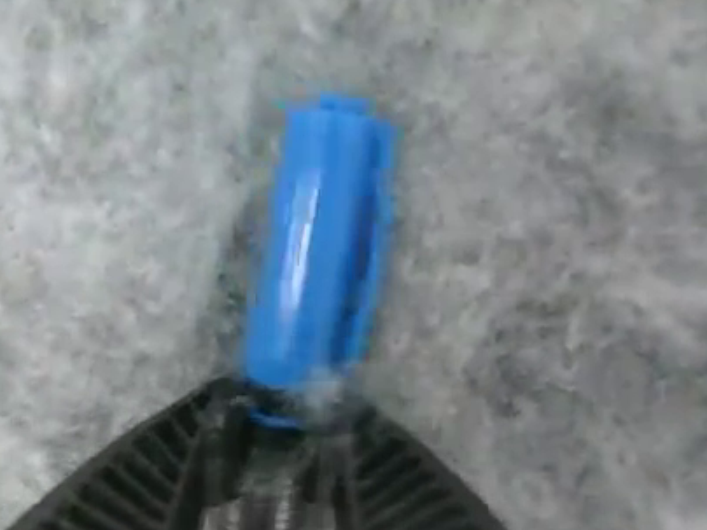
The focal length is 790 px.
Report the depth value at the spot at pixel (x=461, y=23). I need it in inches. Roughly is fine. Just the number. 5
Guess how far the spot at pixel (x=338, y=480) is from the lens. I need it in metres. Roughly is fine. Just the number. 0.11
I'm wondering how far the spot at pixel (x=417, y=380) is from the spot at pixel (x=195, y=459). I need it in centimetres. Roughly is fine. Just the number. 4
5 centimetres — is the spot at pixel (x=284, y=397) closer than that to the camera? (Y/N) N
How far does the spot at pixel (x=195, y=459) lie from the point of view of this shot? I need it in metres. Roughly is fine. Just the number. 0.11
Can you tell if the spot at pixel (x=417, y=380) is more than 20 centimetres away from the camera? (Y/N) N
